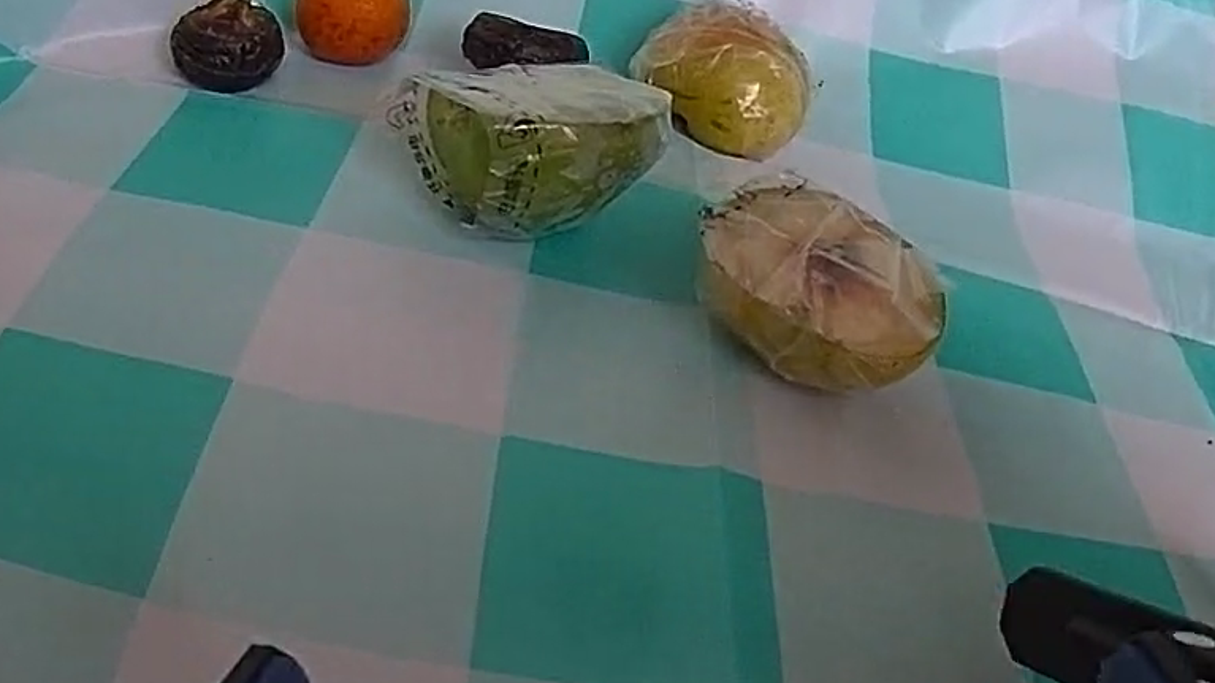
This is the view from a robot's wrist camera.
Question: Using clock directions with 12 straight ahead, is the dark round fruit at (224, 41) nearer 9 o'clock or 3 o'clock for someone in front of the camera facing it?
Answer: 3 o'clock

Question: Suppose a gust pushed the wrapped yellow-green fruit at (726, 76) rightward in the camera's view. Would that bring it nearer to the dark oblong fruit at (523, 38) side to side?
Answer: no

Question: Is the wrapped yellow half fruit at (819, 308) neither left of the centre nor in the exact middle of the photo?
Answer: yes

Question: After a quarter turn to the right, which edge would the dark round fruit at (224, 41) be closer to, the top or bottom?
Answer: top

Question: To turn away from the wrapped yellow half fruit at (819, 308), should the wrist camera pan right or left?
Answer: left

